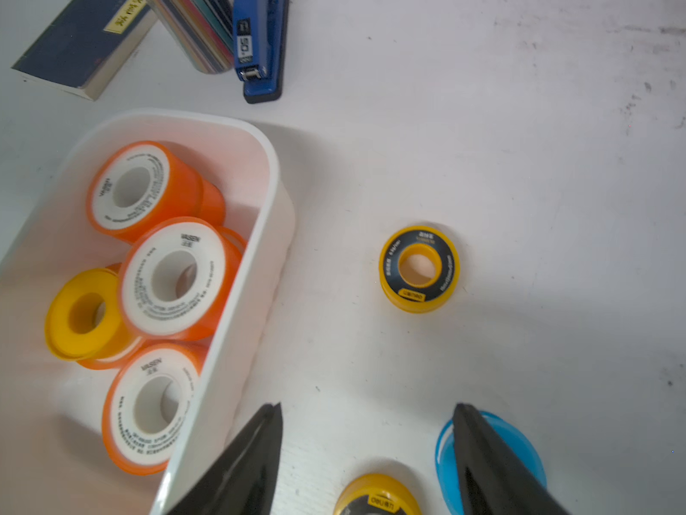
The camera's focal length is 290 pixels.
Which direction, right or left, must x grow across the image so that the sealing tape spool at x=145, y=188 gets a larger x than the blue stapler at x=254, y=40? Left.
Cutting away the image from the bottom up, is the sealing tape spool at x=145, y=188 gone before the orange spool at x=180, y=267? No.
To stop the yellow spool at x=80, y=337 from being pushed sideways into the blue stapler at x=254, y=40, which side of the yellow spool at x=80, y=337 should a stopper go on, right or left, as the camera sees it? Right.
